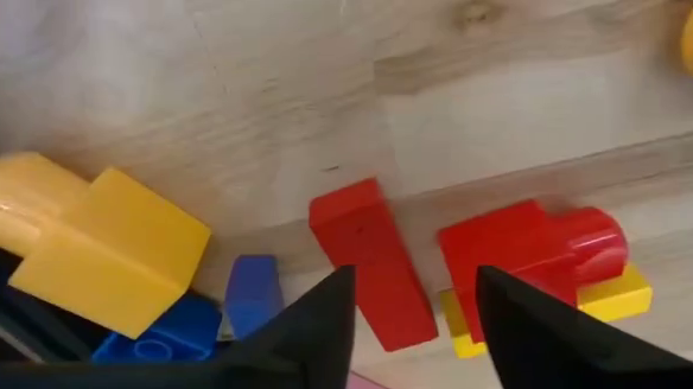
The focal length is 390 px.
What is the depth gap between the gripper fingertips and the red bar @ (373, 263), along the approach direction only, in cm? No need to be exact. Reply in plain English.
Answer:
Ignoring sideways offset, the red bar @ (373, 263) is ahead of the fingertips along the gripper's axis by 2 cm.
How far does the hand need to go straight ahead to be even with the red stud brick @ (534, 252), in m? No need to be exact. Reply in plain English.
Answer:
The forward offset of the red stud brick @ (534, 252) from the gripper's fingertips along the gripper's axis is 0.02 m.
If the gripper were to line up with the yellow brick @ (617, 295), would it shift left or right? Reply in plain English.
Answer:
Aligning the TCP with the yellow brick @ (617, 295) requires a shift to the right.
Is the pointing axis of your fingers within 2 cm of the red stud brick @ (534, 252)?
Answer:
No.
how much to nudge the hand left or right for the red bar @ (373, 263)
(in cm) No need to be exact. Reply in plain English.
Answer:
The left/right displacement of the red bar @ (373, 263) relative to the tool tip is 1 cm to the left.
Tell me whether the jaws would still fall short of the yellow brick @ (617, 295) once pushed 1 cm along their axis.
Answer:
Yes.
